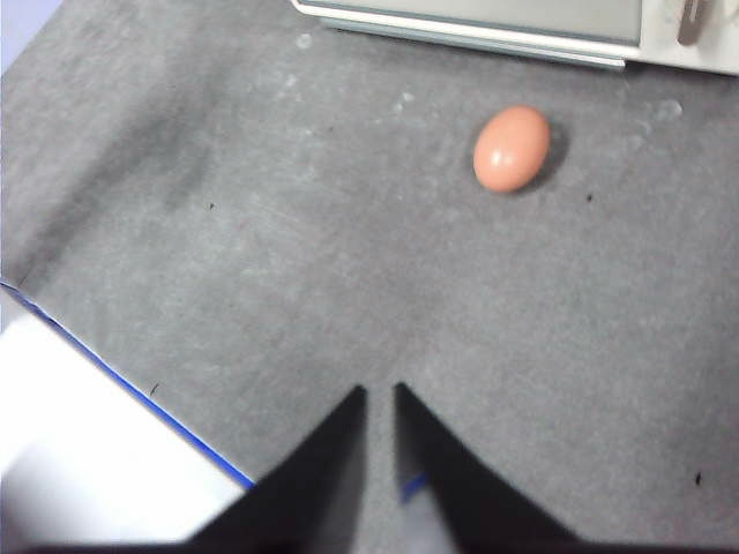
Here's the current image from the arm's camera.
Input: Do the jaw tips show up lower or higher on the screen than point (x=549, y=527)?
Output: Higher.
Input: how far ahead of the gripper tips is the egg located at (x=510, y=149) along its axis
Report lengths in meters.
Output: Approximately 0.224 m.
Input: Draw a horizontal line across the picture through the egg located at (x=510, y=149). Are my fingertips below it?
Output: Yes.
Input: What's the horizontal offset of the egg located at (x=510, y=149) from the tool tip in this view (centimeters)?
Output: Right 8.1 cm.
